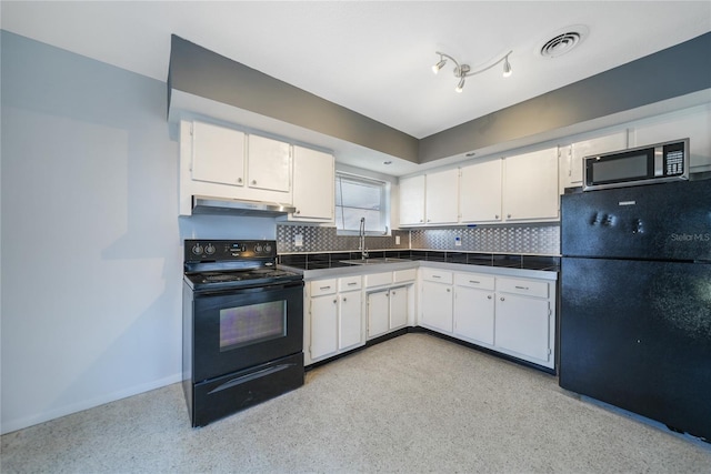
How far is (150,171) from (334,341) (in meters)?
2.12

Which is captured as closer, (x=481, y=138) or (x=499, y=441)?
(x=499, y=441)

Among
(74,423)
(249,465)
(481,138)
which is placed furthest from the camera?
(481,138)

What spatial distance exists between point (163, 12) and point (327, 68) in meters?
1.01

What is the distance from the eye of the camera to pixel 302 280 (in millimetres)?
2195

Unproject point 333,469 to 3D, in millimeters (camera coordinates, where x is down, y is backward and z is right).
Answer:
(1224, -1414, -114)

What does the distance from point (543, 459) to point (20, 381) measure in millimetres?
3186

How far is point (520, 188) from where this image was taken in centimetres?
274

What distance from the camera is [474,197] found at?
3.10 metres

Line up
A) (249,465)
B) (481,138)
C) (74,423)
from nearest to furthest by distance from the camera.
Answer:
(249,465) → (74,423) → (481,138)

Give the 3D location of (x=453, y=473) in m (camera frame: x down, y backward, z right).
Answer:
(1.23, -1.39, 0.51)

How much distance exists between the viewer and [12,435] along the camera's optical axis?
5.35 feet

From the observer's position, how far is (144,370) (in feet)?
6.90

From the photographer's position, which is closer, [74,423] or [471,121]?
[74,423]

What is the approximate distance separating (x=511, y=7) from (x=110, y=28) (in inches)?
93.2

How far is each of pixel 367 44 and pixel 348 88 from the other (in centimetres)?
52

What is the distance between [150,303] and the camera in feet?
6.95

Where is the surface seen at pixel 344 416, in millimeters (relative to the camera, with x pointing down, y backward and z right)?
(1222, -1821, -72)

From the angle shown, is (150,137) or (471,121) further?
(471,121)

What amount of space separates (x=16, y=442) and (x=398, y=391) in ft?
7.86

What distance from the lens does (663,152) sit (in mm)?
1717

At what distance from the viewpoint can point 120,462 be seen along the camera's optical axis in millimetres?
1447

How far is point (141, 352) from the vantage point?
2086 millimetres
